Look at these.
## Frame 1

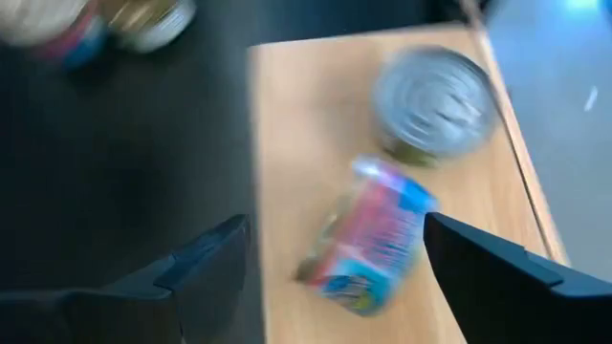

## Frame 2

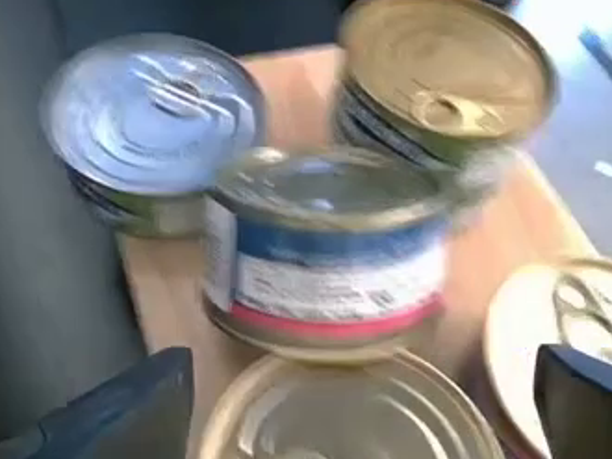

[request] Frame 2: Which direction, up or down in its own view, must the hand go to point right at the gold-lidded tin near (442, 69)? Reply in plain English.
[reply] Up in the wrist-cam view.
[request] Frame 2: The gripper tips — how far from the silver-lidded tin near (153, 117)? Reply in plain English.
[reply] The gap is 17 cm.
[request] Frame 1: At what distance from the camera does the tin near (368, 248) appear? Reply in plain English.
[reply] I'd say 15 cm.
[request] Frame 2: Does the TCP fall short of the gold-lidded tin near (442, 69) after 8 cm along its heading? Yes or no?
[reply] Yes.
